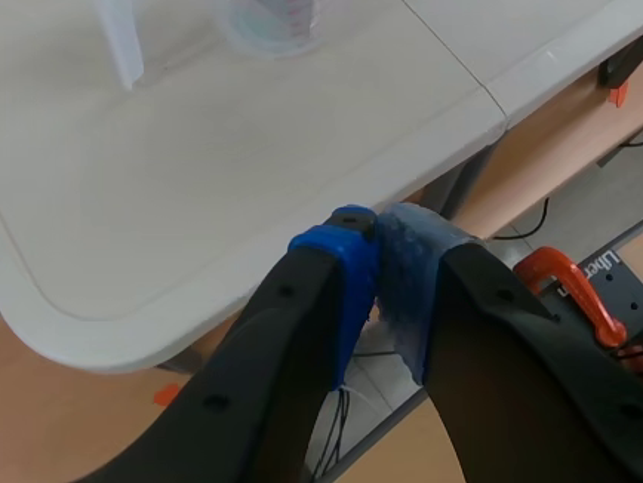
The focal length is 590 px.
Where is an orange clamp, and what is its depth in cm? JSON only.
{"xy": [572, 291], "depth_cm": 48.4}
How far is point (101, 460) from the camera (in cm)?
48.5
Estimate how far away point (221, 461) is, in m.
0.061
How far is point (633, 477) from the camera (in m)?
0.057
